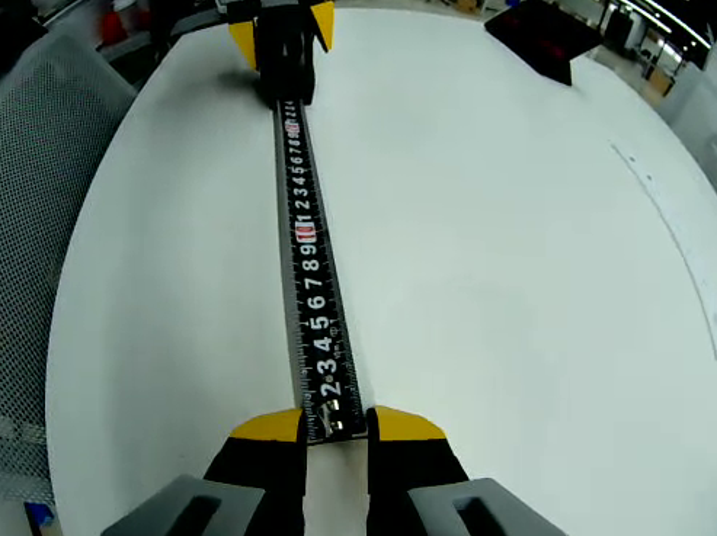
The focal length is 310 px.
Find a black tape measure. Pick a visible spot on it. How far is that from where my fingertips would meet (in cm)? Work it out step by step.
Where the fingertips would meet: pixel (346, 396), depth ≈ 12.5 cm
Black tape measure: pixel (320, 343), depth ≈ 13.4 cm
Forward = object depth - fingertip depth = 13.4 - 12.5 = 0.9 cm
Right of the fingertips ≈ -1.1 cm
Down from the fingertips ≈ -2.3 cm
Total distance = sqrt(forward^2 + right^2 + down^2) = sqrt(0.9^2 + (-1.1)^2 + (-2.3)^2) = 2.7 cm
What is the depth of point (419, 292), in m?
0.15
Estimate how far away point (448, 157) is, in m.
0.20
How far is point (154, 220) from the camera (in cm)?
17.3
